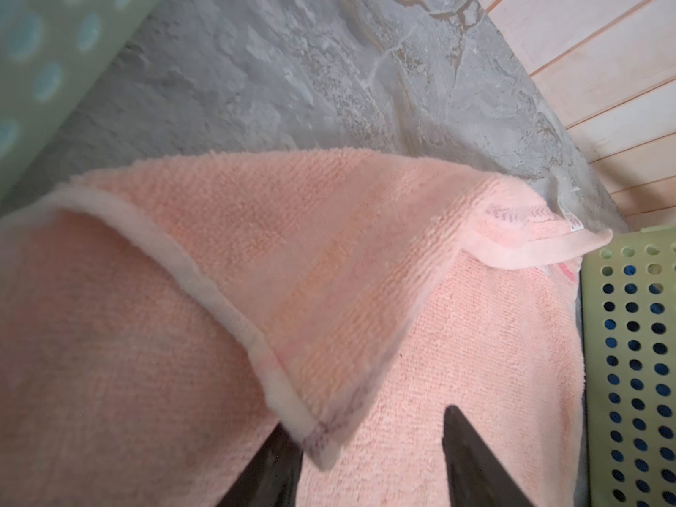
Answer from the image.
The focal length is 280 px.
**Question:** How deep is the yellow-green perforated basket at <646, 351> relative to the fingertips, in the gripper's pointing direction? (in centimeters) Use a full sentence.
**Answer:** Projected onto the approach axis, the distance from the fingertips to the yellow-green perforated basket at <646, 351> comes to 11.3cm.

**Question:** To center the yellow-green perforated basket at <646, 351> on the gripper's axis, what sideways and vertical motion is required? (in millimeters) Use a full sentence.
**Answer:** The alignment correction needed for the yellow-green perforated basket at <646, 351> in the gripper frame is 229mm right and 79mm down.

